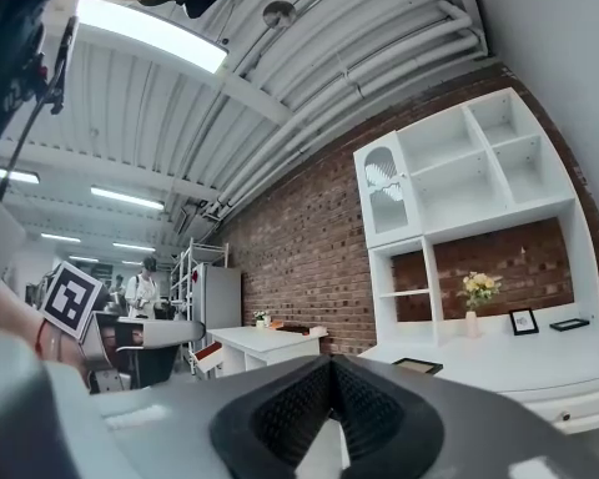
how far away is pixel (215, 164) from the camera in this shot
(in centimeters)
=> Depth: 256.5 cm.
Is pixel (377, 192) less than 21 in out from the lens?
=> no
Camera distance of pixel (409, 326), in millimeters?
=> 853 mm from the camera.
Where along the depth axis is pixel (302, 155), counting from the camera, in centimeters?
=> Depth: 206.2 cm.
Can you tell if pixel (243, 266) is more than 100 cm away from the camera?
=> yes
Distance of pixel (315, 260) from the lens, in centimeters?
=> It's roughly 163.5 cm from the lens.
